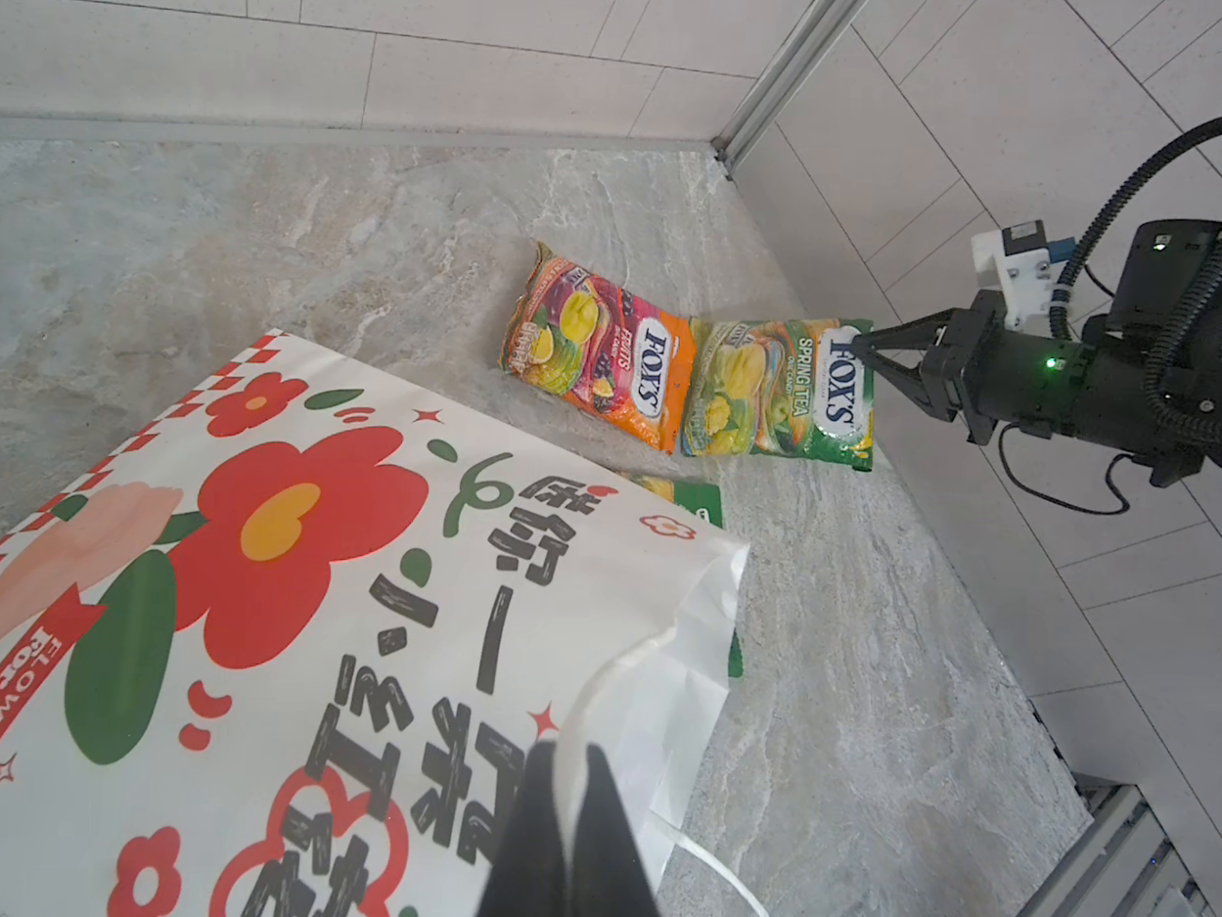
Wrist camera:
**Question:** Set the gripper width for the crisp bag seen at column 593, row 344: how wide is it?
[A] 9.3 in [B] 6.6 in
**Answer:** [B] 6.6 in

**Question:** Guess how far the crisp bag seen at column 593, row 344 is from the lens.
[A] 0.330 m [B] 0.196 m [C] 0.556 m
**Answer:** [C] 0.556 m

